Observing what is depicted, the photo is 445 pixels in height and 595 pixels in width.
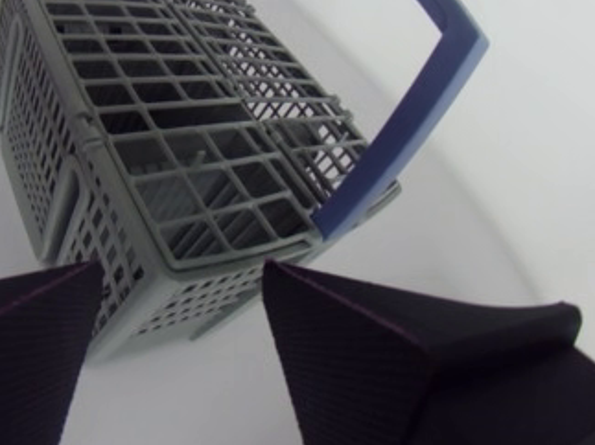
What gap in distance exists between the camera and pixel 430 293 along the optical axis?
41.0 centimetres

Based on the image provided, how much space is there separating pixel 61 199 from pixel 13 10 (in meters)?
0.115

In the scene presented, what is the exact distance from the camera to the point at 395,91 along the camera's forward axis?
0.671 m

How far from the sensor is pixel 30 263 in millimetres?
191

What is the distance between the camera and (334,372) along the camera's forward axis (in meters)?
0.084

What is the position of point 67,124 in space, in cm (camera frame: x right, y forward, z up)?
(-8.4, 13.4, 3.5)

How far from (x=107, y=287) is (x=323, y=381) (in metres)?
0.092

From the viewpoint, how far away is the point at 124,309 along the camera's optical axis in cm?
13.4

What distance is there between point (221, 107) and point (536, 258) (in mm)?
615

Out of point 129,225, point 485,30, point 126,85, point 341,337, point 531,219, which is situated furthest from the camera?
point 531,219

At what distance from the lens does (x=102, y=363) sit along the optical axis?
19.0 centimetres

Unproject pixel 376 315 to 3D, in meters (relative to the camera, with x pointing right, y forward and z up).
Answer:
(0.014, 0.071, -0.016)

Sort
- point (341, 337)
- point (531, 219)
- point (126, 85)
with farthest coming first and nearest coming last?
1. point (531, 219)
2. point (126, 85)
3. point (341, 337)

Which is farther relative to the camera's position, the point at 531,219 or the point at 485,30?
the point at 531,219

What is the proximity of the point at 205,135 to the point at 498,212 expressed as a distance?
59.6 cm

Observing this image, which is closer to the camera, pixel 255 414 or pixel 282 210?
pixel 282 210

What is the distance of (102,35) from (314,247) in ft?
0.395

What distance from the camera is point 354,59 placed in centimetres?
69.6

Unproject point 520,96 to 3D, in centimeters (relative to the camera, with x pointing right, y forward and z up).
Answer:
(34.8, 55.0, 16.8)

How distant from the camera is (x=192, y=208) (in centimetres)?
13.0

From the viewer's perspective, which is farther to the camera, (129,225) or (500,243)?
(500,243)

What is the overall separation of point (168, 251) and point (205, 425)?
0.455 ft

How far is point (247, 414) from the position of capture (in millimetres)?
225
